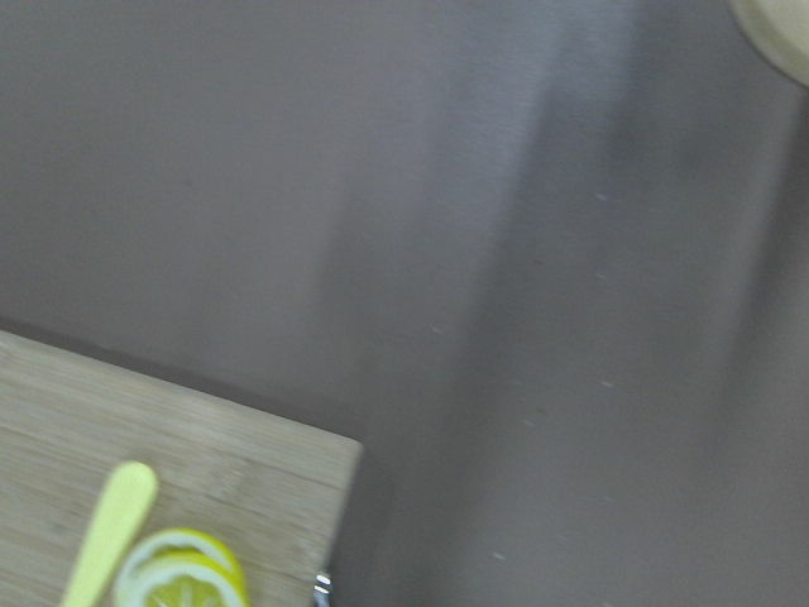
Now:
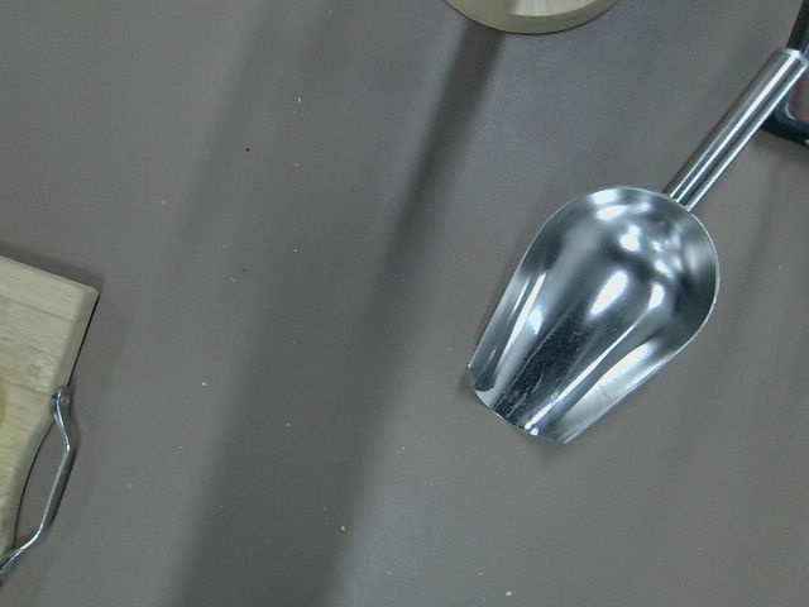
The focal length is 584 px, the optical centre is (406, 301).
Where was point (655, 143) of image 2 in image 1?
out of view
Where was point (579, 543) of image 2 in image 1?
out of view
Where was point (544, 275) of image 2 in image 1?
out of view
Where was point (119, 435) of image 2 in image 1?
out of view
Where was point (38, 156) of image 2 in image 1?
[275, 277]
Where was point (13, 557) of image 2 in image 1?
out of view
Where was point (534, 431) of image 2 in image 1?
out of view
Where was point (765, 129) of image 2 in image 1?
out of view
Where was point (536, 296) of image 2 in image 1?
out of view
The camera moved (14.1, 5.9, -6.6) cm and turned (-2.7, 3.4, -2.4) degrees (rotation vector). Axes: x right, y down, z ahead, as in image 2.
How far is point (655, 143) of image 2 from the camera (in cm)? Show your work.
Same point in image 1: out of view, so can't triangulate
Estimated depth ≈ 34.0 cm
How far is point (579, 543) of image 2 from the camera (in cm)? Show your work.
Same point in image 1: out of view, so can't triangulate
Estimated depth ≈ 33.0 cm
